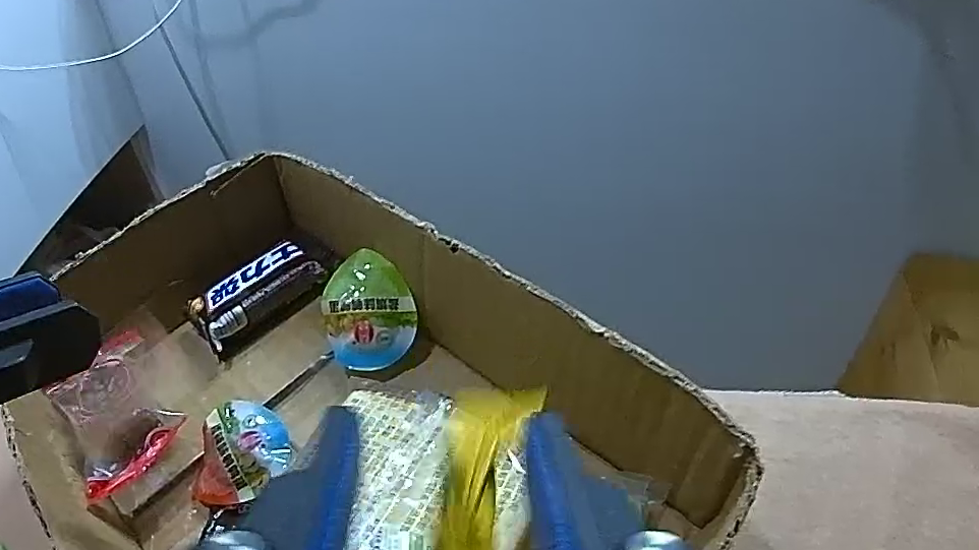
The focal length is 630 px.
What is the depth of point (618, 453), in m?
0.212
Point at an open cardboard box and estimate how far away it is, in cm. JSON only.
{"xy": [535, 299], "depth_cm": 21.0}
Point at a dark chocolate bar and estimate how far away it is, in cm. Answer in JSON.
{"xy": [255, 294], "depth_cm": 27.8}
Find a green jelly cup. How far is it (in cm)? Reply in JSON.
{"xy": [372, 319], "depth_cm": 25.9}
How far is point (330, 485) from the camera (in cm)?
9.5
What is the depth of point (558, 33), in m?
0.540
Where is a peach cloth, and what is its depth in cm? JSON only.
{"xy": [891, 492], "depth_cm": 19.1}
